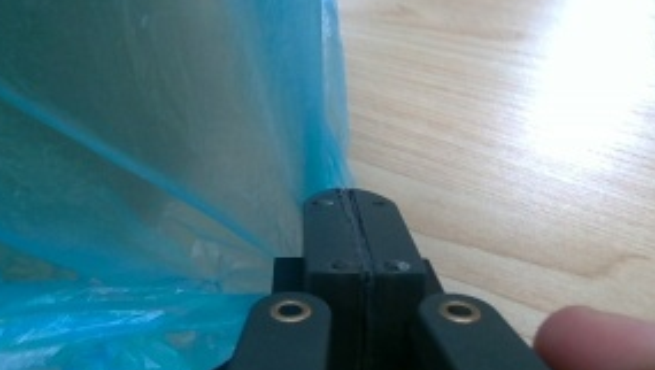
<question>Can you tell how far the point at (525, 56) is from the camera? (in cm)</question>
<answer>I'd say 20.3 cm.</answer>
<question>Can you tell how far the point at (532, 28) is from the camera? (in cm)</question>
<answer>I'd say 21.6 cm.</answer>
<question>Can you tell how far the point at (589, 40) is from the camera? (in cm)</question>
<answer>I'd say 21.0 cm.</answer>
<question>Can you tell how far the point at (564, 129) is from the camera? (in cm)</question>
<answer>I'd say 17.5 cm.</answer>
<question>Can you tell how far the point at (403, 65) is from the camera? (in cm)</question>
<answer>I'd say 20.0 cm.</answer>
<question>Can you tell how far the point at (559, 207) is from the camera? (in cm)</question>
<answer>I'd say 15.2 cm.</answer>
